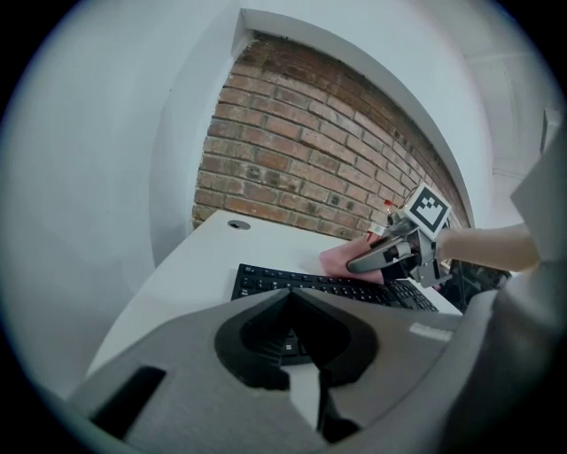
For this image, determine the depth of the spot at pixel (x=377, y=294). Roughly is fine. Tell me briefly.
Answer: Estimated at 0.20 m.
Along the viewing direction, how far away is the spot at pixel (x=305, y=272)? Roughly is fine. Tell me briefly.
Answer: The spot at pixel (x=305, y=272) sits about 0.26 m away.
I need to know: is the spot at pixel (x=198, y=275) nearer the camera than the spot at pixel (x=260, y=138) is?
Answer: yes
